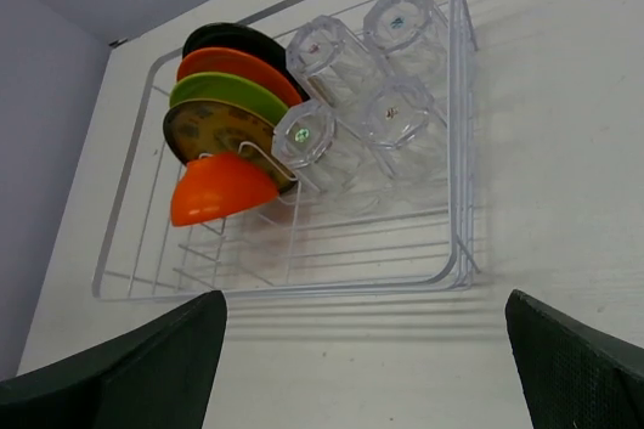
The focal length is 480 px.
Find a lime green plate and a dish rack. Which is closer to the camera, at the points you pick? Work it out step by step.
Lime green plate: at (224, 88), depth ≈ 46.2 cm
Dish rack: at (297, 246), depth ≈ 52.3 cm
Compare the depths: 46.2 < 52.3
Closer to the camera: lime green plate
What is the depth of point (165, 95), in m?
0.750
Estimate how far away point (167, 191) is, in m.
0.683
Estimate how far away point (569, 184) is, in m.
0.393
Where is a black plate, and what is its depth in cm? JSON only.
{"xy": [224, 34], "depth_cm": 47.4}
